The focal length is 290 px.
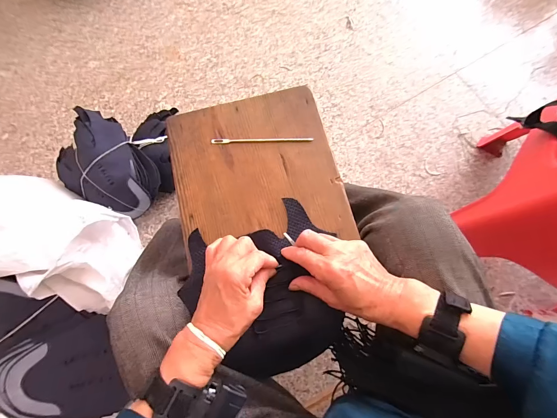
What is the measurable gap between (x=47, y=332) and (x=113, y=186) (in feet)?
1.106

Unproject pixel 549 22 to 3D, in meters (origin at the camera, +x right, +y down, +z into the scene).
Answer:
(0.940, -0.647, 0.992)

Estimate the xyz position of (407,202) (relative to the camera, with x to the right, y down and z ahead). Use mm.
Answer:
(158, -7, 349)

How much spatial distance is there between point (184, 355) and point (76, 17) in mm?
1260

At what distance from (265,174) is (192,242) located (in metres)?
0.137

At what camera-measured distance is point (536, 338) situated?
23.4 centimetres

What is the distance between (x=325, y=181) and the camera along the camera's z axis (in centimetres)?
40.3

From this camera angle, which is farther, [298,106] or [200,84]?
[200,84]

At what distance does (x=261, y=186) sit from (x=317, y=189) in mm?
79

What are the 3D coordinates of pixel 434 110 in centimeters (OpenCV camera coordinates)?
(48.5, -30.8, 88.9)

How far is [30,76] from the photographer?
951 millimetres

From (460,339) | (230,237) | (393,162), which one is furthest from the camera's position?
(393,162)

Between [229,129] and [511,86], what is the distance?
0.989 metres

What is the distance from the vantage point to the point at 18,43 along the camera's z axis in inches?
38.74

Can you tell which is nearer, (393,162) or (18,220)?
(18,220)

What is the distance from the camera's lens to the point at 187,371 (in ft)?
0.898

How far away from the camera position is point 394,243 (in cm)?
34.2

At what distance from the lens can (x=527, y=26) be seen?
0.987 meters

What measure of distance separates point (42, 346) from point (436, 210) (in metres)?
0.753

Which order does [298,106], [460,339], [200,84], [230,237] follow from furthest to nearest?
[200,84] → [298,106] → [230,237] → [460,339]

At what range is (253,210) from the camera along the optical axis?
0.398 metres

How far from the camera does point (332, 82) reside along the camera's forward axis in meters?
0.933

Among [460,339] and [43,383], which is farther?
[43,383]
